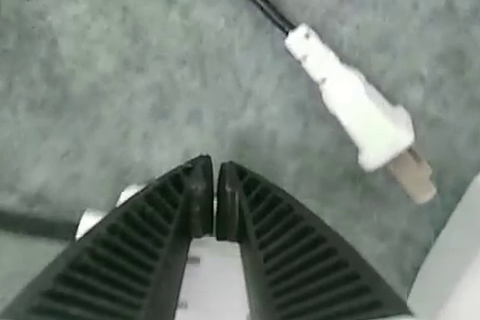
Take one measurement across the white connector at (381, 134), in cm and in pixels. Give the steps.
Actual size: about 5.4 cm
Opposite edges: (325, 45), (423, 201)
Size in pixels = sqrt((423 - 325)^2 + (201 - 45)^2) = 184 px
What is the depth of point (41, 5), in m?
0.14
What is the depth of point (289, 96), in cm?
14.7
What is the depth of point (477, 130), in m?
0.15
